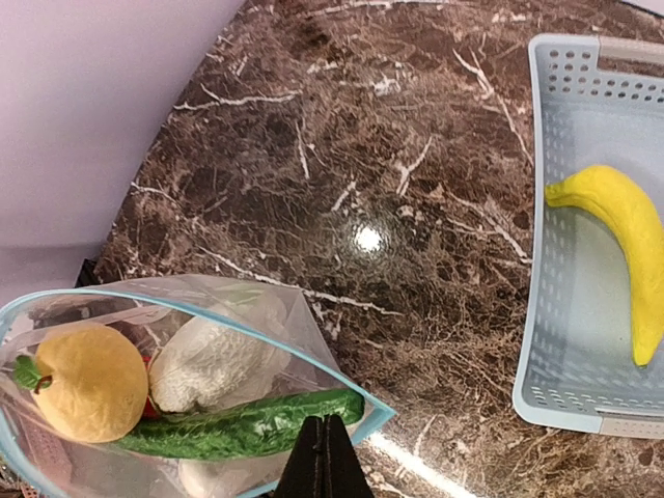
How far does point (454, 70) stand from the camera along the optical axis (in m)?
0.34

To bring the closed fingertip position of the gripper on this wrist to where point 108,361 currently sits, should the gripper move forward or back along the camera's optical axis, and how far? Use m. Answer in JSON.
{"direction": "forward", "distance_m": 0.073}

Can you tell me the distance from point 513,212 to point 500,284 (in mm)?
67

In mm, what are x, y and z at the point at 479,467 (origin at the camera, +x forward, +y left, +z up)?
(247, -136, -188)

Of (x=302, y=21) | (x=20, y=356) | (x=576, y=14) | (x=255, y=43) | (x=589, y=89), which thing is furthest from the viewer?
(x=255, y=43)

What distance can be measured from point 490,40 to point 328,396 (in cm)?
40.3

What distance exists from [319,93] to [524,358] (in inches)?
14.77

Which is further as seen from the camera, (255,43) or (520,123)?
(255,43)

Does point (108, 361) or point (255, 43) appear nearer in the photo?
point (108, 361)

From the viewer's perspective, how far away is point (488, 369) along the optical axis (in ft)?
0.88

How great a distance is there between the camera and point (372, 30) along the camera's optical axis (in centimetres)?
40.8

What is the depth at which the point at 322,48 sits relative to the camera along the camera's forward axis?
1.448 feet

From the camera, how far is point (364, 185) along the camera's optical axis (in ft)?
1.19

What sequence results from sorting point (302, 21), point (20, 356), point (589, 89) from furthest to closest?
1. point (302, 21)
2. point (589, 89)
3. point (20, 356)

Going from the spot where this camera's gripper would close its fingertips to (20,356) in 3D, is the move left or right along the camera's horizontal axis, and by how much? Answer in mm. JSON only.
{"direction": "left", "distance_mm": 168}

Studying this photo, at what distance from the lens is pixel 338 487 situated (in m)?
0.06

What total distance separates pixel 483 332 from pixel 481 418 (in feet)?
0.25

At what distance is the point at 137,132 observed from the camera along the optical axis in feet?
1.87

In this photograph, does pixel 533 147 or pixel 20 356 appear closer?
pixel 20 356

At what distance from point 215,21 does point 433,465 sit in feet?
2.54

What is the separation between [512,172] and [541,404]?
20.6 centimetres

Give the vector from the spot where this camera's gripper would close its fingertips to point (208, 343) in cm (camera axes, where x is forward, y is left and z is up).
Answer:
(9.2, 6.4, 0.0)

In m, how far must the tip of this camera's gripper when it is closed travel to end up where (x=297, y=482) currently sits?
0.03

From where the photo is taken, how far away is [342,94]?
40.4 centimetres

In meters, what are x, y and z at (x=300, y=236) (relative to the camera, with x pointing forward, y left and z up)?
(0.385, 0.024, 0.015)

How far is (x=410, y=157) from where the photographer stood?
345 mm

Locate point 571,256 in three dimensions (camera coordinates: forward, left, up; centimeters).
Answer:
(25.1, -21.1, -0.6)
